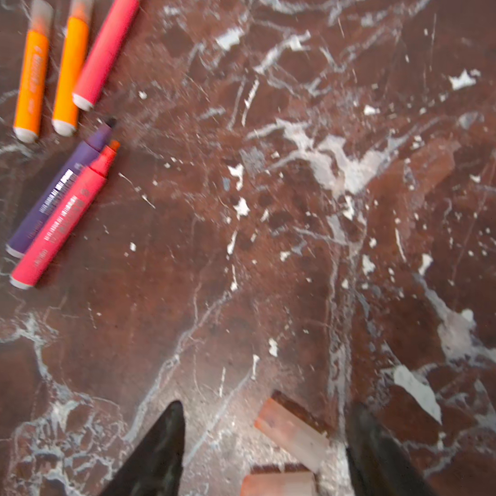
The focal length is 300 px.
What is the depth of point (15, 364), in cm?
22.3
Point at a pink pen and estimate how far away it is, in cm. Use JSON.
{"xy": [125, 6], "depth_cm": 24.9}
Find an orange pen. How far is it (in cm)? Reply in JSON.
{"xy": [29, 101], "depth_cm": 26.1}
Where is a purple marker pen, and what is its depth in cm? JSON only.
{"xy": [89, 148], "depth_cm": 22.7}
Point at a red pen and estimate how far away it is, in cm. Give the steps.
Position in the image: (68, 212)
Endpoints: (17, 287), (117, 142)
Apparent size = sqrt((117 - 17)**2 + (287 - 142)**2) = 176 px
True size ~ 12.3 cm
Depth = focal length * true size / apparent size = 300 * 12.3 / 176 = 21.0 cm
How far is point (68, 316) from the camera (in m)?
0.218
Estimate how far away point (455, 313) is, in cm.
14.9
